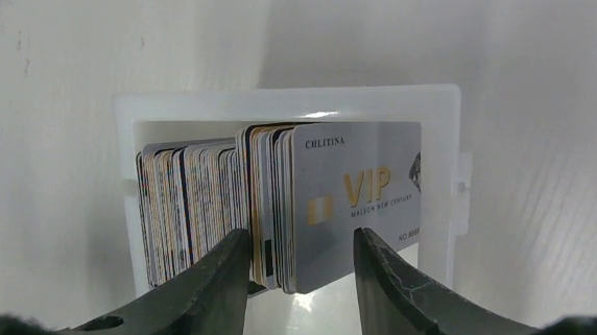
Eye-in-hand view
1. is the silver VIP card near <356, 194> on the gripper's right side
yep
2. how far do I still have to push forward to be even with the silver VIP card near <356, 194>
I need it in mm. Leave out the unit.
14
